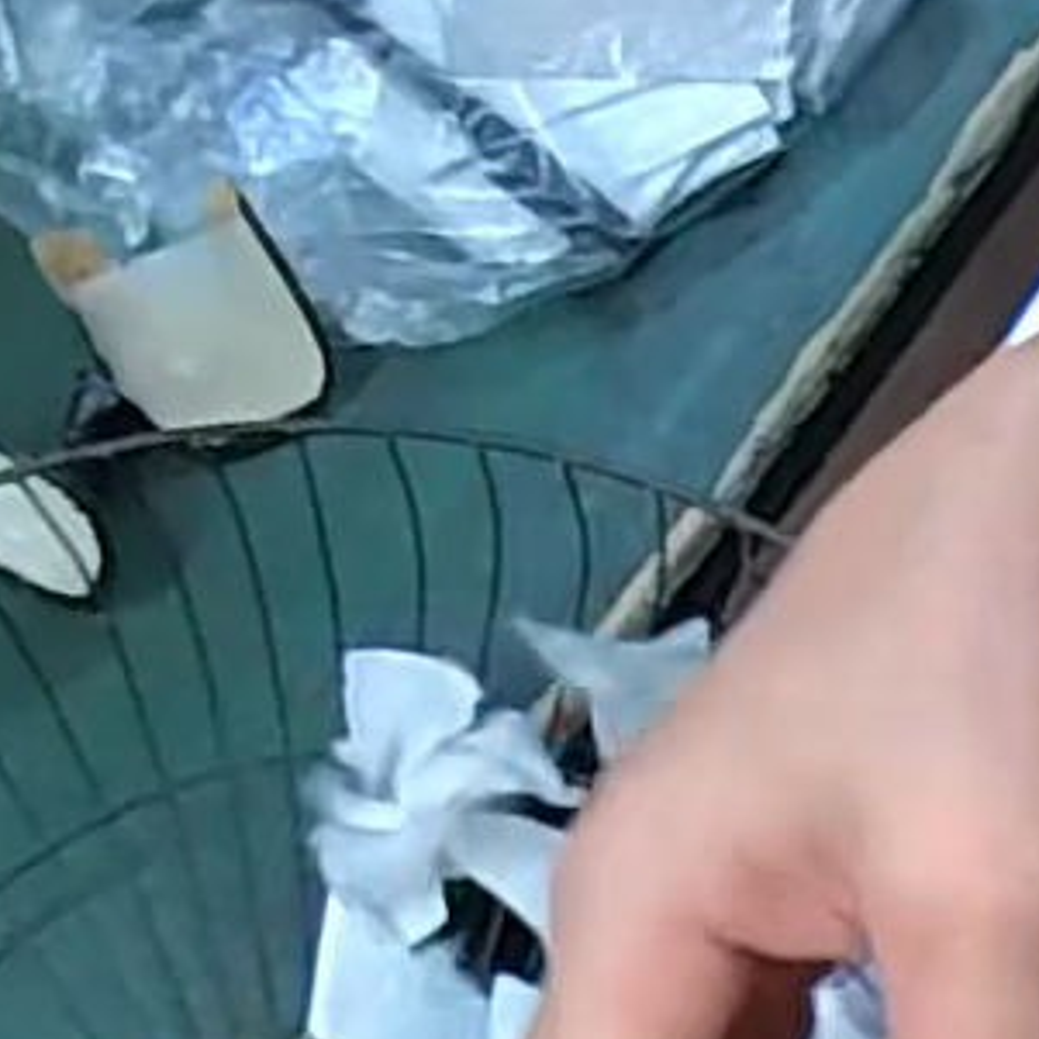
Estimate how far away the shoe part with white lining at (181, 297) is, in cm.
47.9
